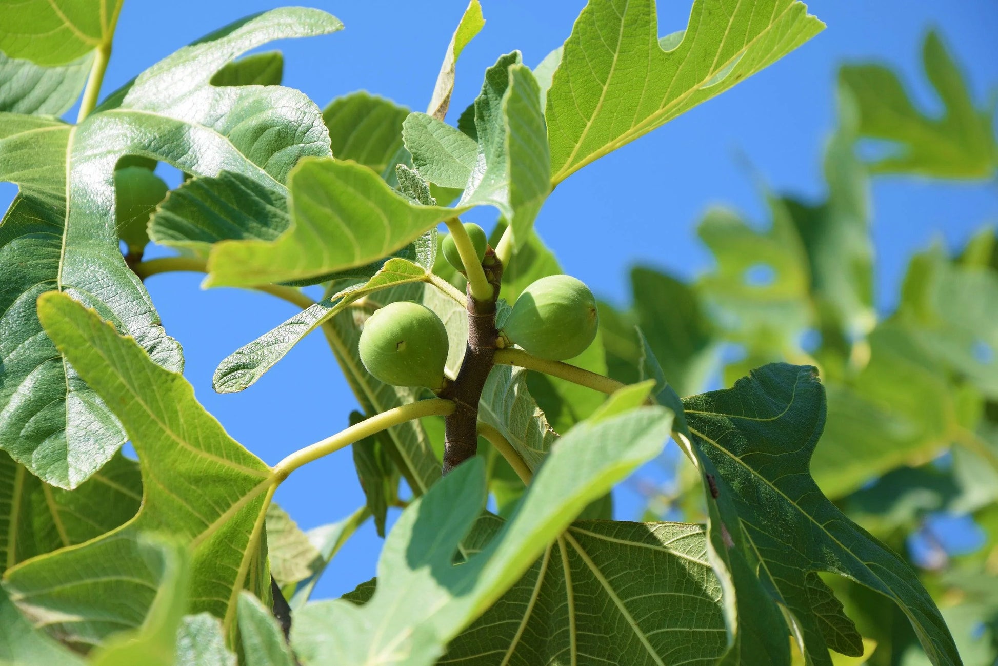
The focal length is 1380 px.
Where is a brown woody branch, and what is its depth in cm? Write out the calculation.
Pixel: (472, 372)
Opposite edges: (446, 472), (494, 253)
Span in pixels = sqrt((494 - 446)**2 + (472 - 253)**2) = 224 px
Real span ~ 8.3 cm
Distance from the camera = focal length * real span / span in pixels = 1380 * 8.3 / 224 = 51.1 cm
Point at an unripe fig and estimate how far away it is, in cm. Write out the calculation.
Pixel: (554, 318)
Opposite edges: (504, 334), (595, 305)
Span in pixels = sqrt((595 - 504)**2 + (334 - 305)**2) = 96 px
Real span ~ 3.4 cm
Distance from the camera = focal length * real span / span in pixels = 1380 * 3.4 / 96 = 48.9 cm
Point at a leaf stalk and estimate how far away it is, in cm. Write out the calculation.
Pixel: (363, 431)
Opposite edges: (274, 469), (447, 399)
Span in pixels = sqrt((447 - 274)**2 + (469 - 399)**2) = 187 px
Real span ~ 6.8 cm
Distance from the camera = focal length * real span / span in pixels = 1380 * 6.8 / 187 = 50.2 cm
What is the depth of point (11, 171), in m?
0.540
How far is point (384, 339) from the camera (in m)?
0.495
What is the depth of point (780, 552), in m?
0.496
